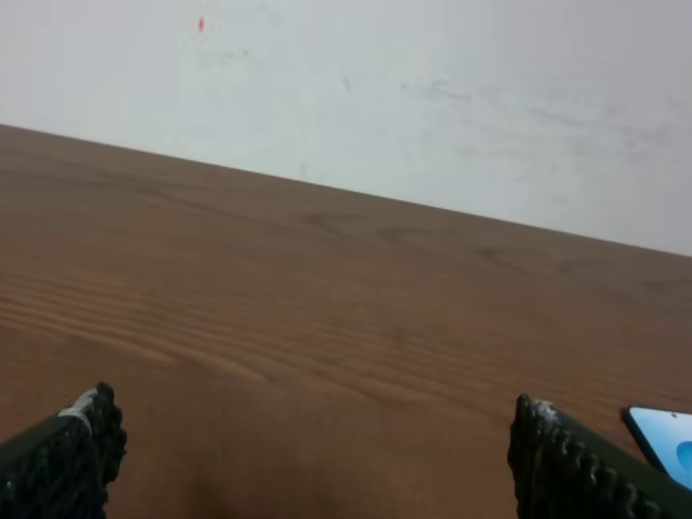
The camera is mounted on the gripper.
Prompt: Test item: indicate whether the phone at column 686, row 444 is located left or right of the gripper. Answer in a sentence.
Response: Measured against the claw, the phone at column 686, row 444 lies right.

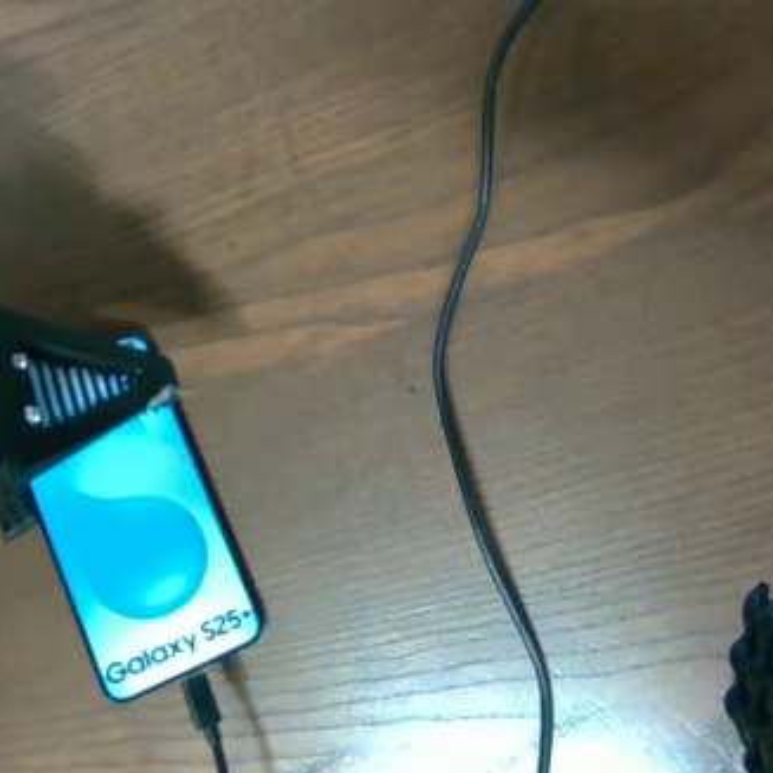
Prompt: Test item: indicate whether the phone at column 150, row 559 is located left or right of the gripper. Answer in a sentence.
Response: Measured against the claw, the phone at column 150, row 559 lies left.

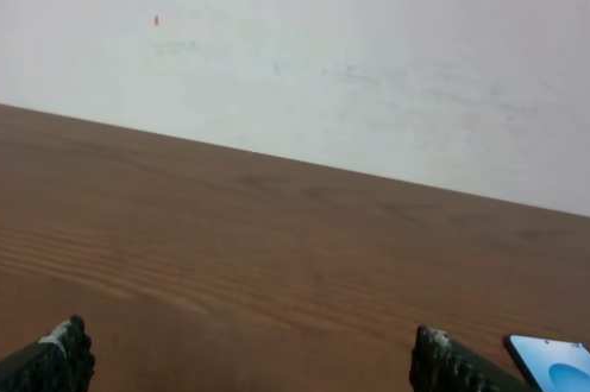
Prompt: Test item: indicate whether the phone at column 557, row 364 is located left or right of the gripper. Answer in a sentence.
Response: Measured against the claw, the phone at column 557, row 364 lies right.

